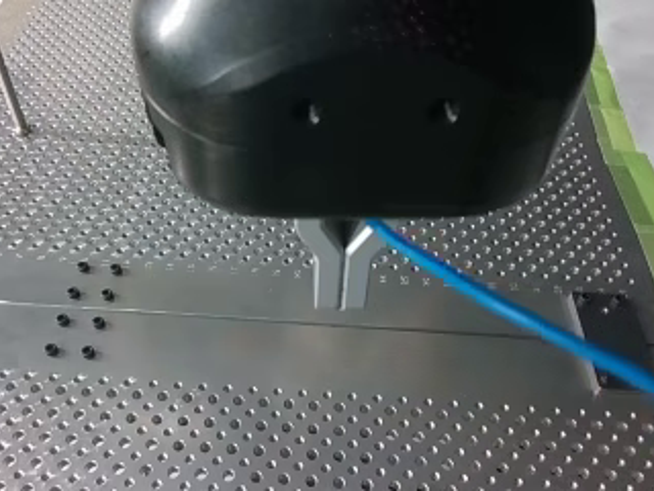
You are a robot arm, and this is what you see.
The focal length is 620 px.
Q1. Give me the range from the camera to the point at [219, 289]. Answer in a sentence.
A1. Measured from the camera, the point at [219, 289] is 55.9 centimeters away.

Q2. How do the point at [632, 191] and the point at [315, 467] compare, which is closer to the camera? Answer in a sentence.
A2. Of the point at [632, 191] and the point at [315, 467], the lower depth value goes to the point at [315, 467].

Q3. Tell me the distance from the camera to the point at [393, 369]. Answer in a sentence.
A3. From the look of it, the point at [393, 369] is 51.4 centimeters from the camera.

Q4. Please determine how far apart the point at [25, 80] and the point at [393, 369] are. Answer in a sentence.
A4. Measured point to point, the point at [25, 80] and the point at [393, 369] are 57.6 centimeters apart.

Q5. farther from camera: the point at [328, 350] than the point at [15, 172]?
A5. nope

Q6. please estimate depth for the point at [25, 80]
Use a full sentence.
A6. The camera's distance to the point at [25, 80] comes out to 75.5 centimeters.

